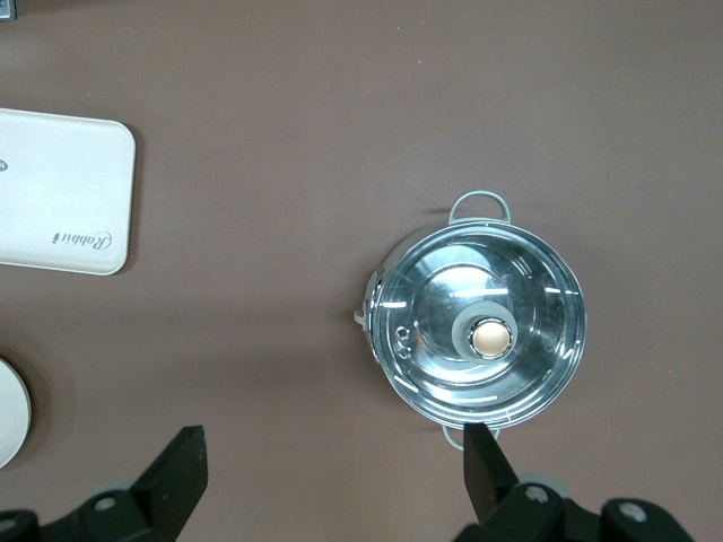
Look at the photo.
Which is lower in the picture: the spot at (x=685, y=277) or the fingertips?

The fingertips are lower in the picture.

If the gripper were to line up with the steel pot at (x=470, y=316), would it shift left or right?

The side of the gripper that the steel pot at (x=470, y=316) is on is the right.

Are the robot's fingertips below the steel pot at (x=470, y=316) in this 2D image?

Yes.

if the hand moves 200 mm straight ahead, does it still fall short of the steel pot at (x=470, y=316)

yes

